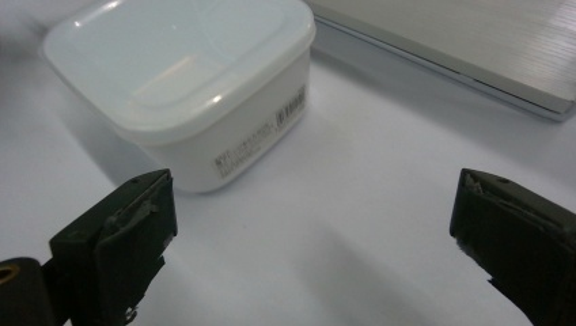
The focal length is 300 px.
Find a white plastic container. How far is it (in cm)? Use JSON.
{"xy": [232, 74], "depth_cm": 12.7}
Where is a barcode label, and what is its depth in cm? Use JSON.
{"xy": [232, 159], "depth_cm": 15.6}
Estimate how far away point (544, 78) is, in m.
0.18
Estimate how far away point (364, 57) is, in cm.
22.5
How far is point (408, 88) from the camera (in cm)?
20.3
